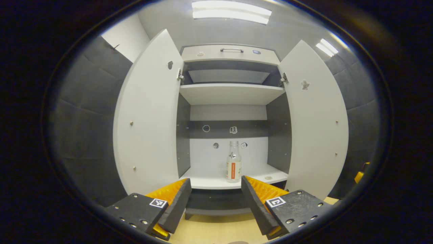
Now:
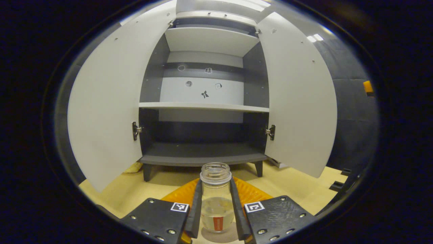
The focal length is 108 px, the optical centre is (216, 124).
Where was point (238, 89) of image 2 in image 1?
[263, 146]
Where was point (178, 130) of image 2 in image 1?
hidden
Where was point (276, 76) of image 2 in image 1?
[299, 152]
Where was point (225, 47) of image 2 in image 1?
[248, 101]
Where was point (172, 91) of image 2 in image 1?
[201, 154]
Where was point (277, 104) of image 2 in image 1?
[295, 177]
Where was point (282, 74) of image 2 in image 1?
[305, 153]
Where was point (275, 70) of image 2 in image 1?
[300, 145]
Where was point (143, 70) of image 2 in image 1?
[172, 159]
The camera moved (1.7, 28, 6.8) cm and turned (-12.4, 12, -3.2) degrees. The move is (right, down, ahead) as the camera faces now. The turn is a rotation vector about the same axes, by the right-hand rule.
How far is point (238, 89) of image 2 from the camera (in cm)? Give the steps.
In image 1: (263, 146)
Lens distortion: too large to triangulate
Depth by eye ≈ 67.3 cm
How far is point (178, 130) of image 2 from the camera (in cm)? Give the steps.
In image 1: hidden, so can't triangulate
Depth by eye ≈ 59.1 cm
